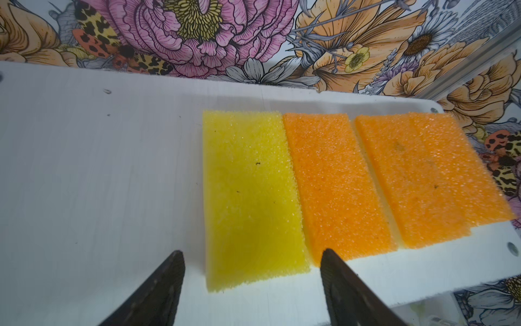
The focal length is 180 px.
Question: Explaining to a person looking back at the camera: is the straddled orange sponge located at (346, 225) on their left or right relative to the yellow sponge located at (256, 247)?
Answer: left

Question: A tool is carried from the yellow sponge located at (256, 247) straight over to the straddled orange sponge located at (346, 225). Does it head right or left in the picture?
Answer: right

